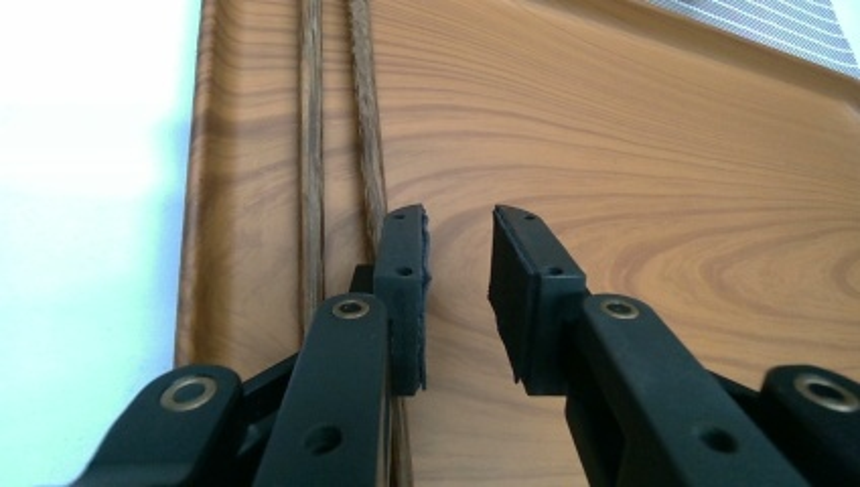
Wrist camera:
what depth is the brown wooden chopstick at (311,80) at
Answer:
The depth is 4.8 inches.
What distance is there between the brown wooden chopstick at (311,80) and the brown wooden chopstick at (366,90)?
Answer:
Looks like 0.6 inches.
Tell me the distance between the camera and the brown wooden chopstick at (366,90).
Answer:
5.1 inches from the camera.
